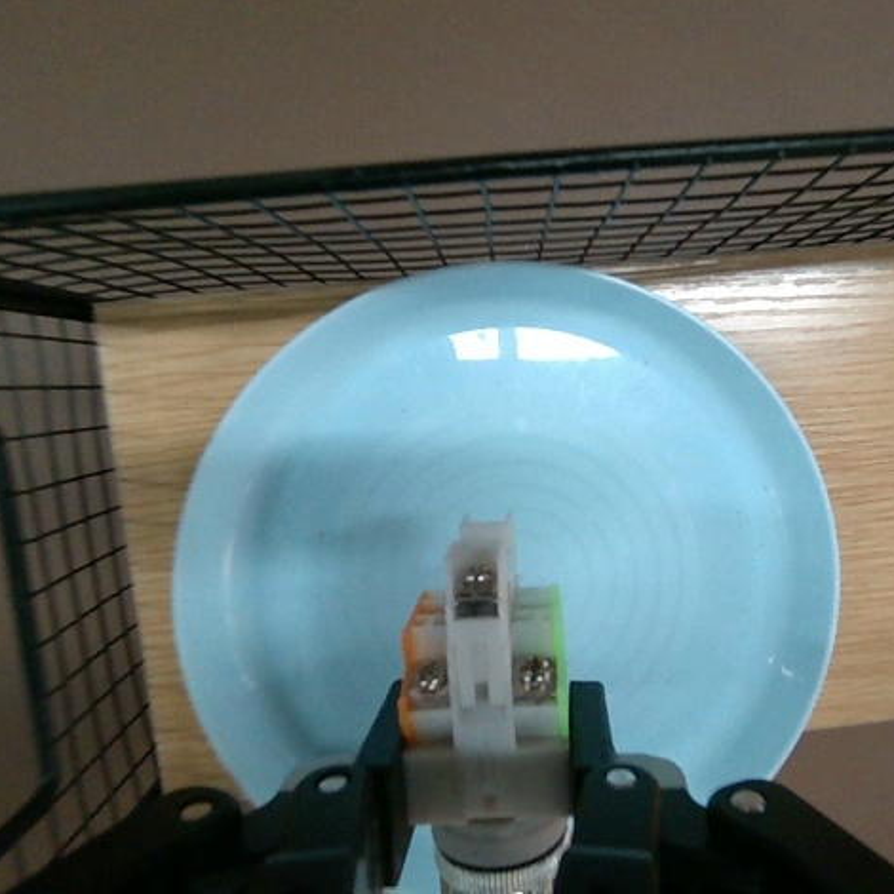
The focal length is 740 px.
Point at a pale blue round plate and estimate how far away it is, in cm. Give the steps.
Pixel: (672, 478)
Endpoints: (179, 533), (835, 530)
Span in the image = √((835 - 179)² + (533 - 530)²) = 656 px
Actual span ≈ 18.1 cm
Distance from the camera = focal length · actual span / span in the image = 740 · 18.1 / 656 = 20.4 cm
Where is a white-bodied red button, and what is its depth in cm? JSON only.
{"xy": [482, 655], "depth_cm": 12.8}
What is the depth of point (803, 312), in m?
0.222
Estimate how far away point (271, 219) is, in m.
0.140
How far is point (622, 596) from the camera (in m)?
0.224
